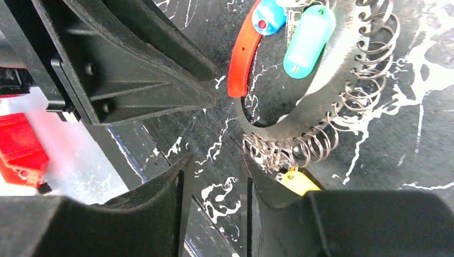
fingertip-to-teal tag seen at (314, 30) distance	106 mm
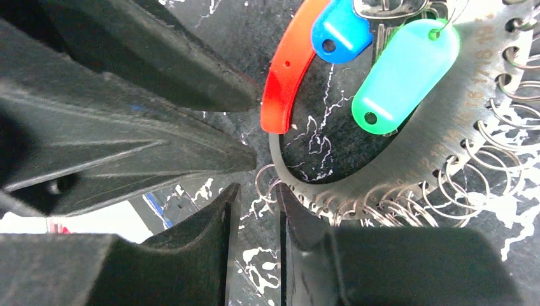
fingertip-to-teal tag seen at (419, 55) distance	96 mm
